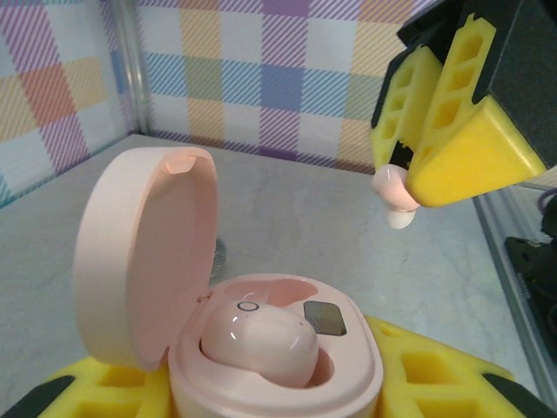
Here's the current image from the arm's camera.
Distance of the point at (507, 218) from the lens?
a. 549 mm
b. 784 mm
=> a.
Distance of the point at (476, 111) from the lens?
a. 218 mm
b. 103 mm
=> b.
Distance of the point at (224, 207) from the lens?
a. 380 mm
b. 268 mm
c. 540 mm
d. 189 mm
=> c.
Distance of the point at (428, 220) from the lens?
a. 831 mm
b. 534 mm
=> b.
